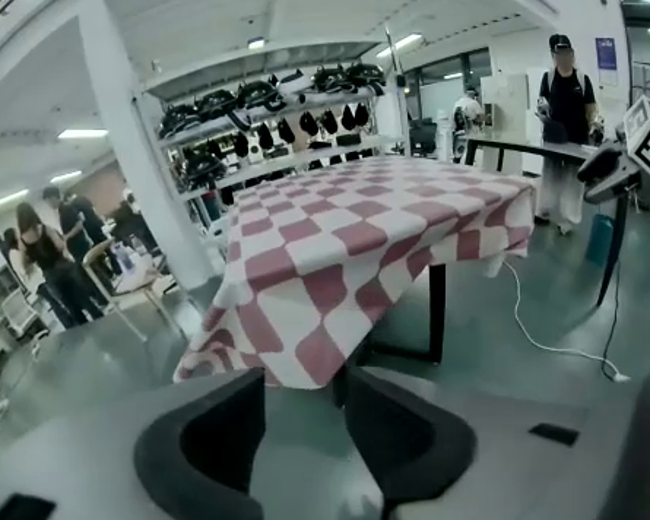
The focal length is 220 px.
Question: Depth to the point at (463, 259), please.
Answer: 468 millimeters

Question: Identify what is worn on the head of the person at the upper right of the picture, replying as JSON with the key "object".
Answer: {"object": "black cap"}

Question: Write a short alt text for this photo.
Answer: A wide-angle view from a gripper shows a table with a checkered cover in a busy indoor workspace, with people and loaded shelves behind it.

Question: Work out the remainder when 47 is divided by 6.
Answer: The remainder is 5.

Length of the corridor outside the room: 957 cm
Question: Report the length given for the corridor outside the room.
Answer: The corridor outside the room is given as 957 cm long.

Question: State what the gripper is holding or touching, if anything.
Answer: The gripper's jaws are open and it isn't holding anything.

